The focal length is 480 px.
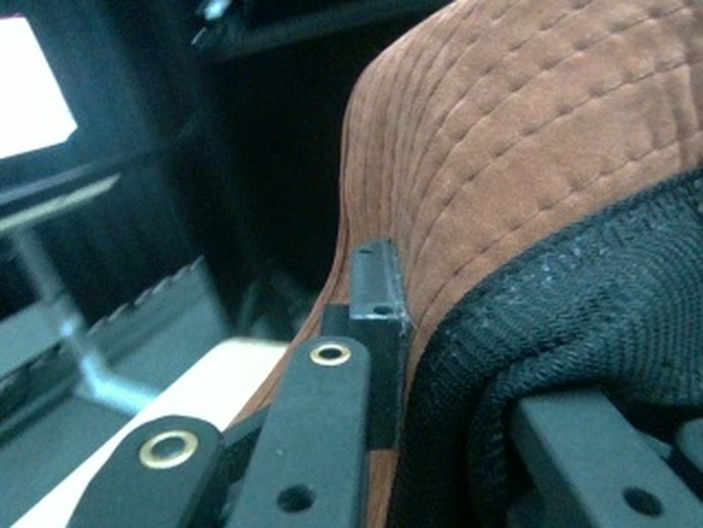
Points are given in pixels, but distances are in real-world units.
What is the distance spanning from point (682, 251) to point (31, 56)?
175.6 centimetres

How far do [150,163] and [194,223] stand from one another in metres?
0.22

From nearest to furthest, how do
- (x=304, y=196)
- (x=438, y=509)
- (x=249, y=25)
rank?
(x=438, y=509), (x=249, y=25), (x=304, y=196)

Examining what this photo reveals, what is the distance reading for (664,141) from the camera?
7.3 cm

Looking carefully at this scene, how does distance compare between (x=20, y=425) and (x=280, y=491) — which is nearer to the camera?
(x=280, y=491)

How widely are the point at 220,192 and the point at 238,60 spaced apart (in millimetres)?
377

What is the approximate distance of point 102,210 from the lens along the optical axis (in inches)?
87.52

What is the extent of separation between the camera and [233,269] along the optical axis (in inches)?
61.76

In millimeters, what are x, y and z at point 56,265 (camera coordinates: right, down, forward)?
(-1280, 5, 2073)

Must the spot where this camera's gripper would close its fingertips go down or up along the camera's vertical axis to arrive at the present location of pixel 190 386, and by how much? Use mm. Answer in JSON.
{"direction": "down", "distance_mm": 137}

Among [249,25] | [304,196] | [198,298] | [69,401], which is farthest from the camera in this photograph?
[198,298]

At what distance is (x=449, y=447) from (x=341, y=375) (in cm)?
2.0

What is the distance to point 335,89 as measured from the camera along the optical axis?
126.0 centimetres

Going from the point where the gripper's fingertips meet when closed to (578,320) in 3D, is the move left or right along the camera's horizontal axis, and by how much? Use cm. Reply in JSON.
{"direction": "right", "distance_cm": 2.1}

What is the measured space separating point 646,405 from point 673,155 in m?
0.04

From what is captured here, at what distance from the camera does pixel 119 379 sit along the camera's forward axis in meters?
1.80

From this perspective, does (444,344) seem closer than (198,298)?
Yes

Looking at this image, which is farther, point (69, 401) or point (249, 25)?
point (69, 401)

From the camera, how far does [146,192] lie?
94.57 inches

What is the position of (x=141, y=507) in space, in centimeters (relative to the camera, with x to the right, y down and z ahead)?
(-2.3, 2.6, 5.2)

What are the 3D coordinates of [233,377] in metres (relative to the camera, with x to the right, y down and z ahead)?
(-0.138, 0.133, 0.564)

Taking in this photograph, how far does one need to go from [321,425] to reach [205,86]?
56.17 inches

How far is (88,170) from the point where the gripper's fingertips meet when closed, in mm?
1278

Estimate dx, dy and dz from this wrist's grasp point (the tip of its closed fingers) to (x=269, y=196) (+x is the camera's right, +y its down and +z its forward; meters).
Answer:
(-0.271, -0.219, 1.400)

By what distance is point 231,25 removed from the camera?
130.1 centimetres

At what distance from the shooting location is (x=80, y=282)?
2160 millimetres

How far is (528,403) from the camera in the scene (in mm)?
65
